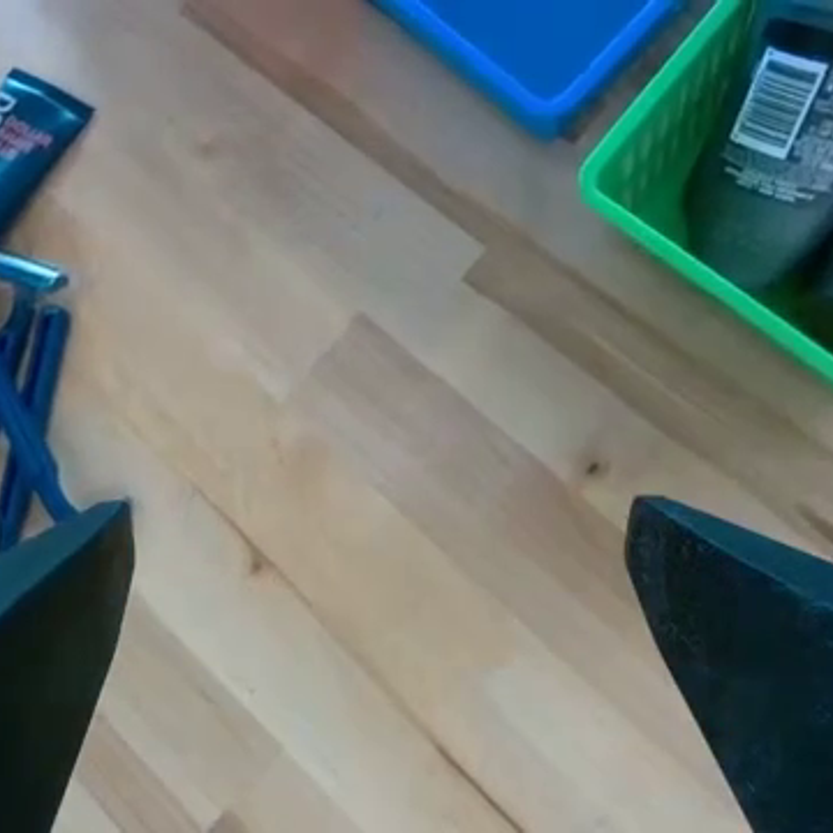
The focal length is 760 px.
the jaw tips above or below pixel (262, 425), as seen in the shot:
below
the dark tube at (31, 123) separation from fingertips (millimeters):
265
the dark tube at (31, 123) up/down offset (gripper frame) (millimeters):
59 up
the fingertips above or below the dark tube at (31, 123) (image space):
below
